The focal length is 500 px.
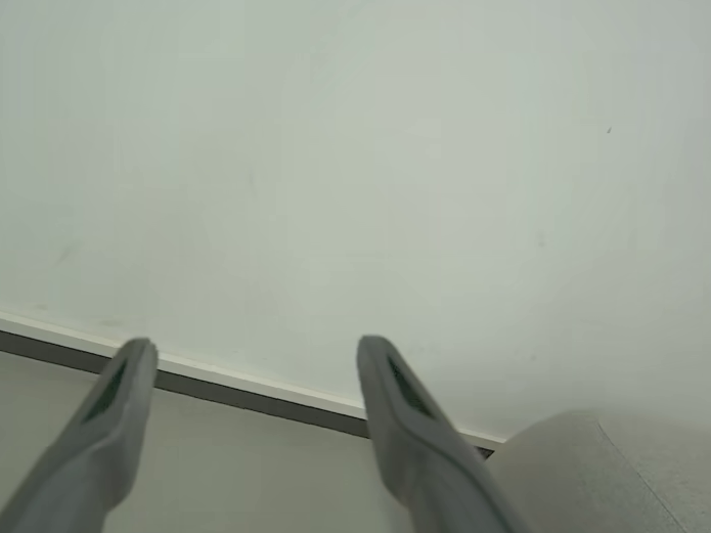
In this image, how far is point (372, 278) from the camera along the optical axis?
0.764m

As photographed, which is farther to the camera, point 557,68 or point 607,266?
point 607,266

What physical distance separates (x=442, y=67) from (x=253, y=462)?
1.977ft

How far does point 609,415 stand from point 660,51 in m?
0.444

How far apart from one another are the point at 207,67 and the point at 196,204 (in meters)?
0.168

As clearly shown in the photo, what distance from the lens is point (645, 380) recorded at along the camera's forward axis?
100.1 cm

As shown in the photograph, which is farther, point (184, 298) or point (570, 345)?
point (570, 345)

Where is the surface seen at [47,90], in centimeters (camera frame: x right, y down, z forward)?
(-35.5, -21.0, 53.8)

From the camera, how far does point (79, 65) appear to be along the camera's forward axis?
0.537m

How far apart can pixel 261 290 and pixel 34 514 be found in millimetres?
680

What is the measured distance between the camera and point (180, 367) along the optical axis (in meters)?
0.751

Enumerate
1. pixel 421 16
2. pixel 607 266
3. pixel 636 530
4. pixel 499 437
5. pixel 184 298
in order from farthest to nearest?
1. pixel 499 437
2. pixel 607 266
3. pixel 184 298
4. pixel 421 16
5. pixel 636 530

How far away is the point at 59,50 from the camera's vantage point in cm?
52.4

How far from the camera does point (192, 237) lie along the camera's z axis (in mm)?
665

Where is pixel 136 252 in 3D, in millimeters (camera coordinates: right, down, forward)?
(-301, -22, 655)

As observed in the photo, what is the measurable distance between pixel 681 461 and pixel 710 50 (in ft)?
1.624

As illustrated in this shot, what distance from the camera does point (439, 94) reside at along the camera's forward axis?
26.02 inches

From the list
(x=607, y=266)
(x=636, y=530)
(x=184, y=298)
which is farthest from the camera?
(x=607, y=266)

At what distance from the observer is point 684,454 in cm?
60.2

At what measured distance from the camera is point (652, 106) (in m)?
0.736

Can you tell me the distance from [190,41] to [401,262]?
1.338 ft

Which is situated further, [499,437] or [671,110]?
[499,437]

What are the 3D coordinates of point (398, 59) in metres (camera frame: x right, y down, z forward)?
(0.046, -0.241, 0.629)
